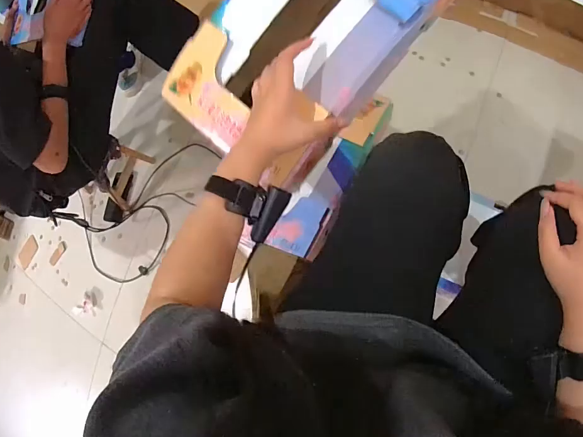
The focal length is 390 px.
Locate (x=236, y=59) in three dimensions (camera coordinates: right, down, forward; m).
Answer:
(-0.084, -0.212, 0.493)

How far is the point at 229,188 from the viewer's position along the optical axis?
0.417 metres

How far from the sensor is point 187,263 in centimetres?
38.2

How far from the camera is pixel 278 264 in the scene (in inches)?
19.91

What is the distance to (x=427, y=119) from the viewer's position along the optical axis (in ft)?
3.428

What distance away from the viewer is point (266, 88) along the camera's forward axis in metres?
0.443

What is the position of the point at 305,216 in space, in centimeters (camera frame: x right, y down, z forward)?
(2.5, -0.4, 70.2)

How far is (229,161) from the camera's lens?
428mm

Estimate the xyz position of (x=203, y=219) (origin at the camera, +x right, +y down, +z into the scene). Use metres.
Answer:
(-0.091, 0.001, 0.390)

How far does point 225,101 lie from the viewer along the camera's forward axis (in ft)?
1.652

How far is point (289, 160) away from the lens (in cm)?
48.9

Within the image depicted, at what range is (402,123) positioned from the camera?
3.493 feet

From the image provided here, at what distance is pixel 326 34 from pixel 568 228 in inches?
14.05
